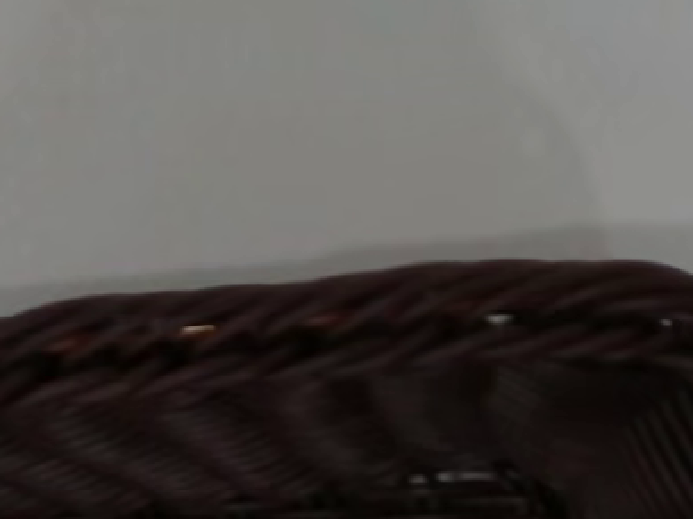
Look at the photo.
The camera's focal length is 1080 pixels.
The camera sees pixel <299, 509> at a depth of 269 mm.
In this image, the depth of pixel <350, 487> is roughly 269 mm.
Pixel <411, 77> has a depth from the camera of 281 mm.
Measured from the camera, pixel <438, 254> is 275 mm away.
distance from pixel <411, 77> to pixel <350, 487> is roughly 106 mm
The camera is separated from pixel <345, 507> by 269 mm.
